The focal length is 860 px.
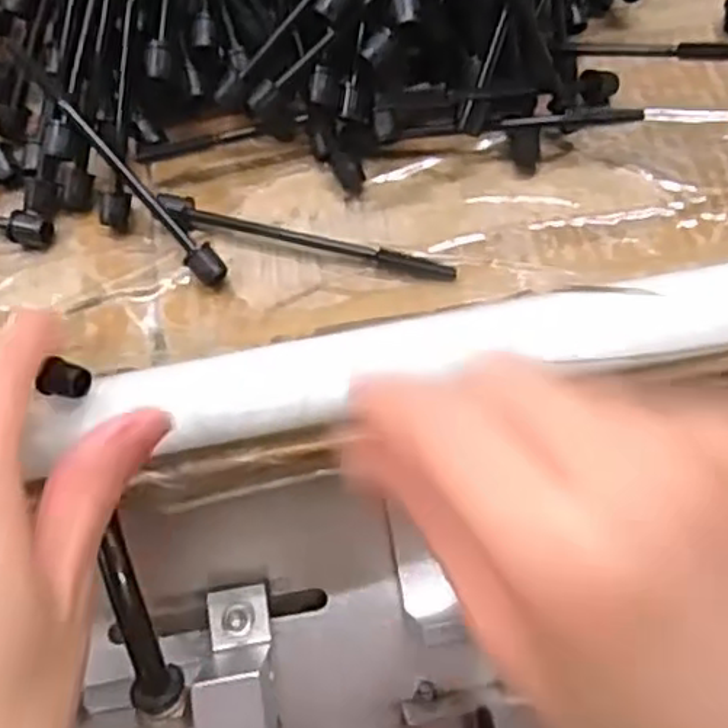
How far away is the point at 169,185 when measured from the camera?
0.969ft

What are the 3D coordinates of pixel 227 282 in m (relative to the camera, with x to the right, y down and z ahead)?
(-0.044, -0.026, 0.278)

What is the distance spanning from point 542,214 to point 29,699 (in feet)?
0.654

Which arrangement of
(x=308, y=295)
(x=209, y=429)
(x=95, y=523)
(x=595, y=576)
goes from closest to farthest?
(x=595, y=576) < (x=95, y=523) < (x=209, y=429) < (x=308, y=295)

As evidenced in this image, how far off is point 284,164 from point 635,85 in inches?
5.16

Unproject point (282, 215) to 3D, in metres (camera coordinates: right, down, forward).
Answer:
(-0.027, -0.050, 0.289)

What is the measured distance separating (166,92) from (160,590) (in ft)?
0.578

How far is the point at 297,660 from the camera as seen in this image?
31.9cm

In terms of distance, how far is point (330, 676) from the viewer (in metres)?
0.318

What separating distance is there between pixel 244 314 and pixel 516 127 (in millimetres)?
111

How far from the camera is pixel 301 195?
292 millimetres

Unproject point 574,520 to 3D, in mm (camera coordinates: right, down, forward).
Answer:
(34, 25, 138)

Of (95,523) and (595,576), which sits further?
(95,523)

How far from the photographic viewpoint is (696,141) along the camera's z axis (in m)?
0.291

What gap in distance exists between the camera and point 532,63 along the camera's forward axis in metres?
0.280

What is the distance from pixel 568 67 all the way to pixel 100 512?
0.212 m

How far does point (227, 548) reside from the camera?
1.056 ft

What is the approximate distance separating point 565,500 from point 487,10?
0.645 feet

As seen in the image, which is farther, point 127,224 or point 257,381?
point 127,224

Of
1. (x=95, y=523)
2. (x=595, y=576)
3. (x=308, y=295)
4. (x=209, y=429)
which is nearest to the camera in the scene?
(x=595, y=576)

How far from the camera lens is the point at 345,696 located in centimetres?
31.6

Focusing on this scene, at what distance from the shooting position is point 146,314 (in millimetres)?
275

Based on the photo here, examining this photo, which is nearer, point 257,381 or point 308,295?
point 257,381
